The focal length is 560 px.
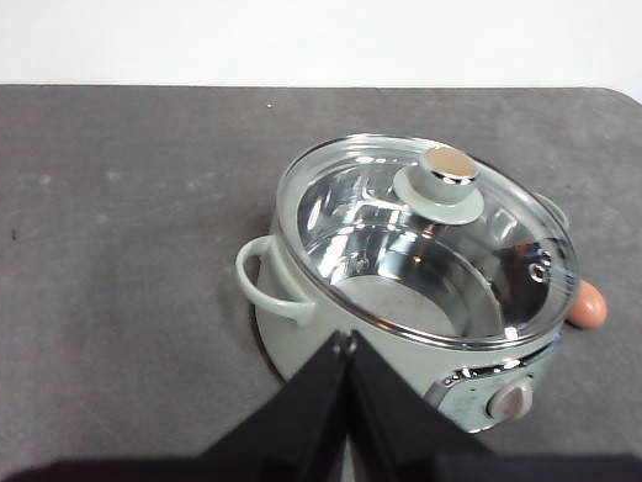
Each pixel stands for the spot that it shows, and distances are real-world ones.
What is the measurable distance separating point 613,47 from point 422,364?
0.94m

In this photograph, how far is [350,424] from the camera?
117 mm

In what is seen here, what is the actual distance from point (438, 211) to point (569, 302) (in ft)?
0.39

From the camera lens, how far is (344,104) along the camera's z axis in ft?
2.76

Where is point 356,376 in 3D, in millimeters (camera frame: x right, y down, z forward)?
(7, 26, 105)

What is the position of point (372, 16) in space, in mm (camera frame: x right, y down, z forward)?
(76, -331, 822)

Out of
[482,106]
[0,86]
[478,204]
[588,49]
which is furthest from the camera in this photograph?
[588,49]

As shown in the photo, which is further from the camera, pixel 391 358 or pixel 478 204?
pixel 478 204

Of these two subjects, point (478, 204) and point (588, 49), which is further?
point (588, 49)

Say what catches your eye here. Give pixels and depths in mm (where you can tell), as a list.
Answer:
- pot [410, 290]: 529 mm
- egg [587, 303]

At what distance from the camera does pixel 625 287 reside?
2.082ft

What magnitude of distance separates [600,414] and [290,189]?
13.50 inches

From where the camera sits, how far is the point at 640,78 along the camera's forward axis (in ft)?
3.69

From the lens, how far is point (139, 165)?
64.2cm

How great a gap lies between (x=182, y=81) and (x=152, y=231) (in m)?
0.31

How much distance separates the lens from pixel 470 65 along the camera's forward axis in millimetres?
949

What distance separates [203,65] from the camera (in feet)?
2.58

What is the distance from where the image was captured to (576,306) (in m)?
0.55
